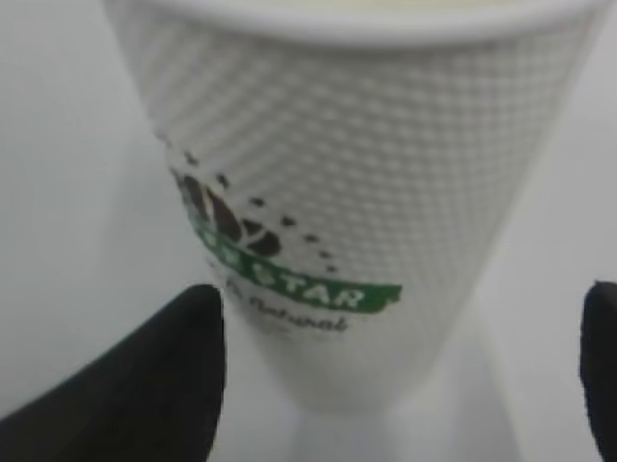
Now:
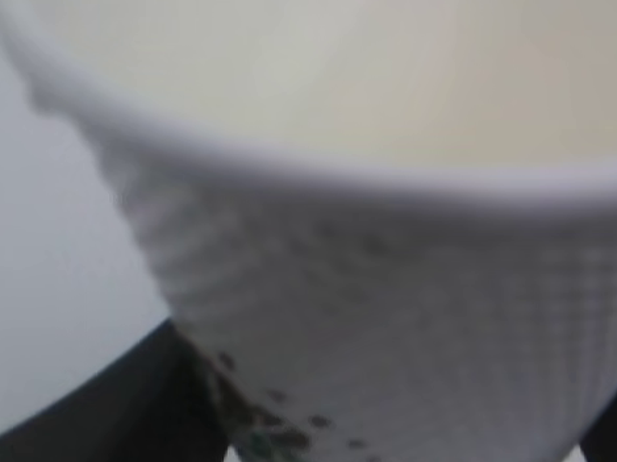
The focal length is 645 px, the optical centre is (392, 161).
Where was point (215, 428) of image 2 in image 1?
on the gripper
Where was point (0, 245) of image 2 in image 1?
[503, 261]
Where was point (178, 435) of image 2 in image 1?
on the gripper
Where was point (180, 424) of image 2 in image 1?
on the gripper
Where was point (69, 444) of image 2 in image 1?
on the gripper
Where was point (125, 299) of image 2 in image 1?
out of view
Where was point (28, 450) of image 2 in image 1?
on the gripper
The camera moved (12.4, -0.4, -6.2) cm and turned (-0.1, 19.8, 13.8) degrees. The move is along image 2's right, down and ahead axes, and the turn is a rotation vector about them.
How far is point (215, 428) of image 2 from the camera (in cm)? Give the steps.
In image 1: it moves with the camera, so can't triangulate
Depth ≈ 10.3 cm
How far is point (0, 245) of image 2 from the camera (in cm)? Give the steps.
In image 1: (503, 261)
Lens distortion: small
Corrected for the turn = (503, 261) rotated by (0.1, -19.8, -13.8) degrees = (301, 257)
Parallax in x = 301 - 0 = 301 px
Pixels from centre = 301 - 392 = -91 px
Depth = (focal length · move right - pixels from centre · move ahead) / parallax = (645 · 12.4 - (-91) · (-6.2)) / 301 = (7998 - 564.2) / 301 = 7433.8 / 301 = 24.7 cm
